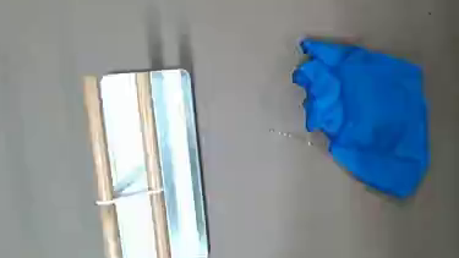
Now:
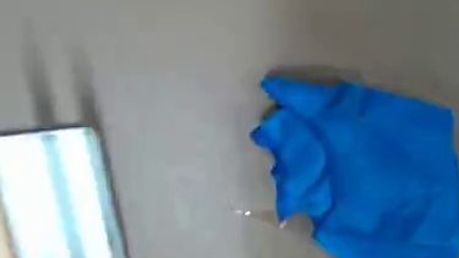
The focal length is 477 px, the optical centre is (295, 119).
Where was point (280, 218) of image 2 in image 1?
[308, 132]
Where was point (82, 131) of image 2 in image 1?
[180, 72]
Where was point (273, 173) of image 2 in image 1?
[304, 103]
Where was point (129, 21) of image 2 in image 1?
[216, 2]
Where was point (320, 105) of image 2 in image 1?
[337, 58]
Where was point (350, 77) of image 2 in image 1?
[356, 44]
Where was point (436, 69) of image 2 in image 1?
[411, 40]
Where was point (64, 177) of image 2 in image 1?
[164, 104]
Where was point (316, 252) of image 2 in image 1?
[330, 163]
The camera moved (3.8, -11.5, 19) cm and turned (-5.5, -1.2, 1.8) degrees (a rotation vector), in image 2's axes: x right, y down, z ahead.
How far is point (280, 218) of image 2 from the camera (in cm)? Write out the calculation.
Match in image 1: (308, 132)
Lens distortion: small
Corrected for the turn = (308, 132) rotated by (5.5, 1.2, -1.8) degrees = (318, 86)
Shift in y = 86 - 218 = -132 px
Pixels from centre = 86 - 119 = -33 px
Depth = (focal length × move down - pixels from centre × move ahead) / shift = (477 × (-11.5) - (-33) × 19) / (-132) = (-5485.5 - (-627)) / (-132) = -4858.5 / (-132) = 36.8 cm
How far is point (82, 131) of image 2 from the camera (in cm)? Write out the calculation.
Match in image 1: (180, 72)
Lens distortion: small
Corrected for the turn = (180, 72) rotated by (5.5, 1.2, -1.8) degrees = (187, 29)
Shift in x = 187 - 82 = 105 px
Pixels from centre = 187 - 295 = -108 px
Depth = (focal length × move right - pixels from centre × move ahead) / shift = (477 × 3.8 - (-108) × 19) / 105 = (1812.6 - (-2052)) / 105 = 3864.6 / 105 = 36.8 cm
